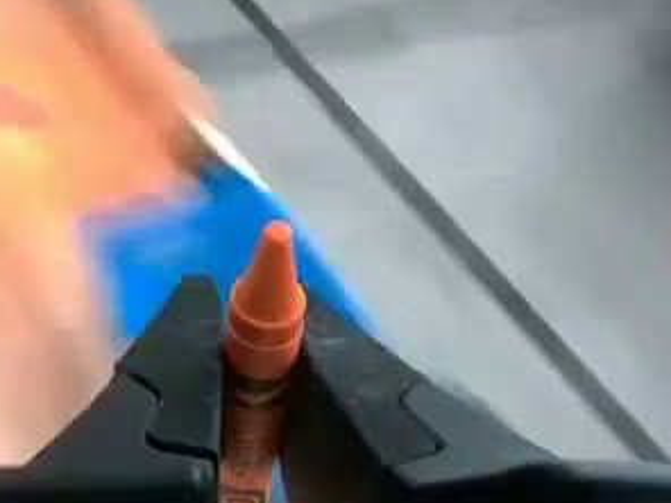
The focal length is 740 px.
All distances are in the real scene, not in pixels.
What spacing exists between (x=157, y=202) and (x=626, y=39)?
273.1cm

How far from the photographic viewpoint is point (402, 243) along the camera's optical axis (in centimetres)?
175.4

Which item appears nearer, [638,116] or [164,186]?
[164,186]

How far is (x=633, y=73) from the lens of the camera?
268.1cm

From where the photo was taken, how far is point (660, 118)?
99.87 inches

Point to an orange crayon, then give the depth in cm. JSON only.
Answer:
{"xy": [255, 388], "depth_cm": 8.5}

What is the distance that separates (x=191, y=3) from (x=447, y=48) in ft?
2.704

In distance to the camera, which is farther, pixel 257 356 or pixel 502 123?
pixel 502 123

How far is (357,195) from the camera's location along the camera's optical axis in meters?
1.792

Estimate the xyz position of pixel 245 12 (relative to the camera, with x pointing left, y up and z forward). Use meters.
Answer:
(0.259, 0.694, 2.094)

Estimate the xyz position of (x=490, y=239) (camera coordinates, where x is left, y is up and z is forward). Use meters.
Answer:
(-0.361, 0.034, 1.879)

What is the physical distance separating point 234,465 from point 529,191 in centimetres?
203.4

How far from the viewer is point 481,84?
2.301 metres

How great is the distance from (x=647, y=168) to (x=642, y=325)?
0.628 m

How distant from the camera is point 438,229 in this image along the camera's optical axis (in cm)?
183.4

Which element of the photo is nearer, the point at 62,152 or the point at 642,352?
the point at 62,152

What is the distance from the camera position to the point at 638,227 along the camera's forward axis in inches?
83.98

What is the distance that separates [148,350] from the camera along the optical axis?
3.13 inches
